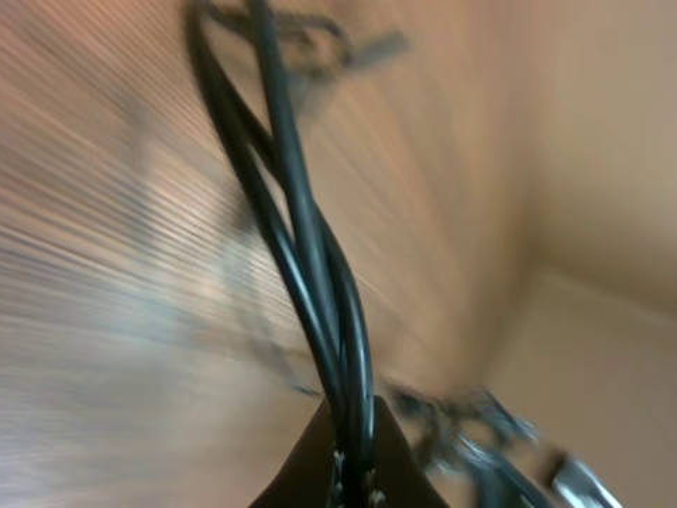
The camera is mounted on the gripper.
<question>Is the surface at (234, 263) nearer the camera than the surface at (571, 23), or is it the reverse?</question>
<answer>Of the surface at (234, 263) and the surface at (571, 23), the camera is closer to the surface at (234, 263).</answer>
<question>Give me the depth of the surface at (153, 222).</question>
<answer>Relative to the camera, the surface at (153, 222) sits at a depth of 16.8 cm.</answer>
<question>What's the distance to the surface at (226, 398) from the camera position?</question>
<answer>Relative to the camera, the surface at (226, 398) sits at a depth of 23.7 cm.</answer>
<question>Estimate depth: the surface at (55, 199).</question>
<answer>From the lens, the surface at (55, 199) is about 13.9 cm away.</answer>
